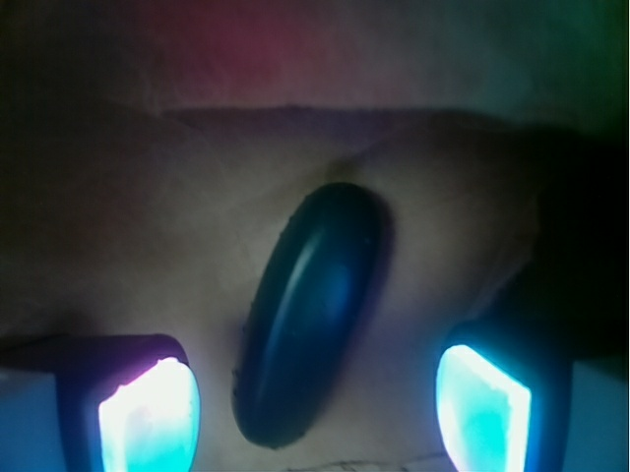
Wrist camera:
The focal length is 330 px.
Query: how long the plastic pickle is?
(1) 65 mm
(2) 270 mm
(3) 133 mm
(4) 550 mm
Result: 1
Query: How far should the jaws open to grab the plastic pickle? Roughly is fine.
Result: 23 mm
